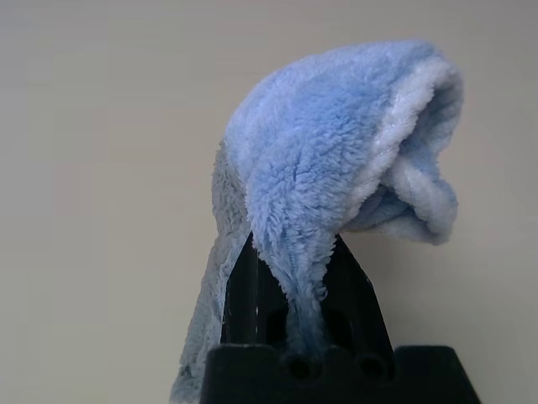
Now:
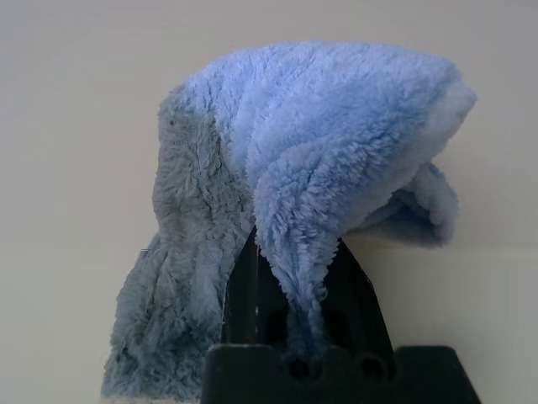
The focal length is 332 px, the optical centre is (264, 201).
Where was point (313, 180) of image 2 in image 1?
moved
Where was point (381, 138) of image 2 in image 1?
moved
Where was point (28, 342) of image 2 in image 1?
out of view
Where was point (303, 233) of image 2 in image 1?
moved
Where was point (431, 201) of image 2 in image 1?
moved
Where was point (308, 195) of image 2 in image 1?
moved
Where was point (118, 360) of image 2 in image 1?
moved
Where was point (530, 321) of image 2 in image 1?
out of view
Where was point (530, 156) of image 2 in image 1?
out of view
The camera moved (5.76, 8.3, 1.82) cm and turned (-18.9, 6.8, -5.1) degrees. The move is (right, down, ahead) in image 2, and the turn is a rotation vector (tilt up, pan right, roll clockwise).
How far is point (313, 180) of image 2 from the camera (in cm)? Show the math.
Same point in image 1: it moved, so can't triangulate
Depth by eye ≈ 8.1 cm
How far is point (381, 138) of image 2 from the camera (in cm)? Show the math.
Same point in image 1: it moved, so can't triangulate
Depth by eye ≈ 7.7 cm
